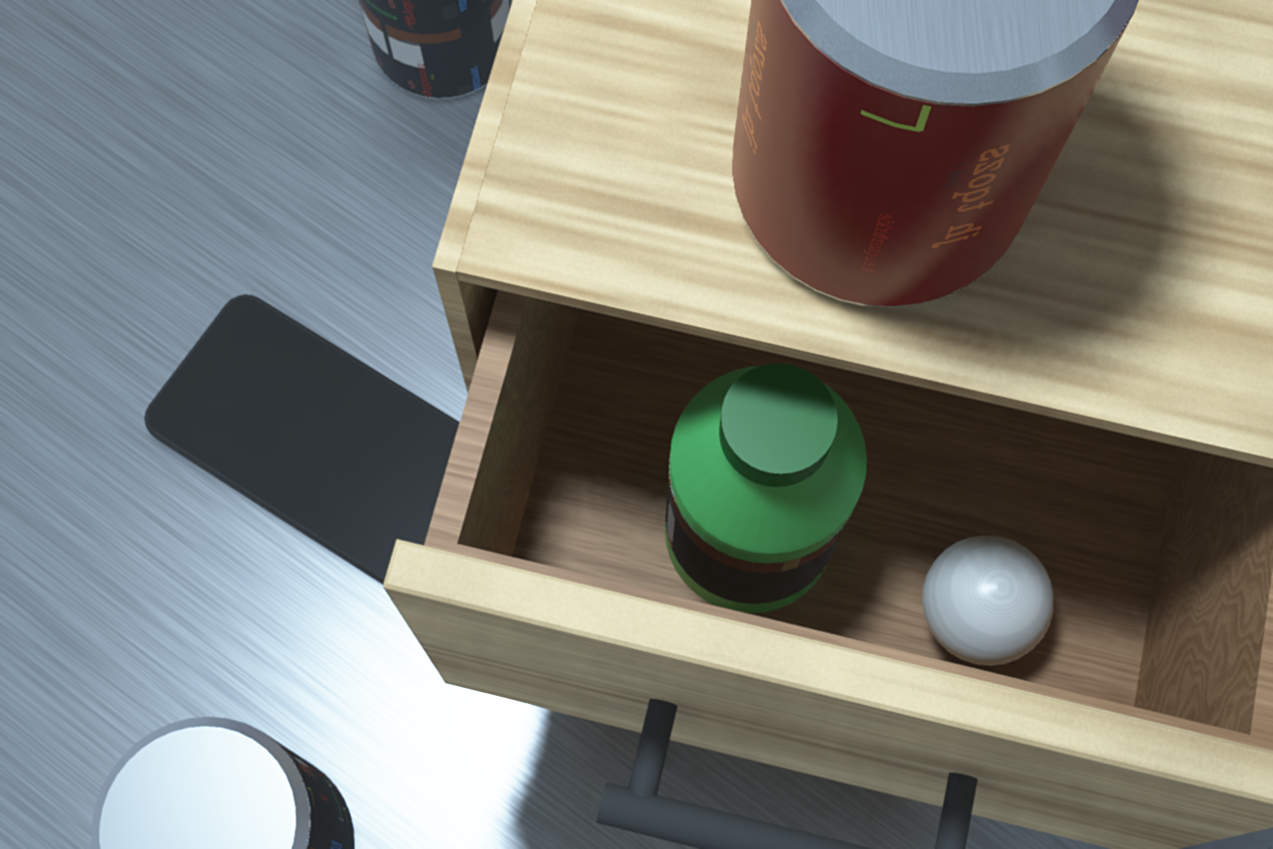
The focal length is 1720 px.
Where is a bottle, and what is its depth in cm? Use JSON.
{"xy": [761, 486], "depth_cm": 45.4}
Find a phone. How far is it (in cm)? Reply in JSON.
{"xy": [306, 432], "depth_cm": 72.8}
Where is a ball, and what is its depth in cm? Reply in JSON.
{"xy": [988, 599], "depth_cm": 51.0}
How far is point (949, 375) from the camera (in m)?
0.413
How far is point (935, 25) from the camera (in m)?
0.317
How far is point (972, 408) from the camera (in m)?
0.569
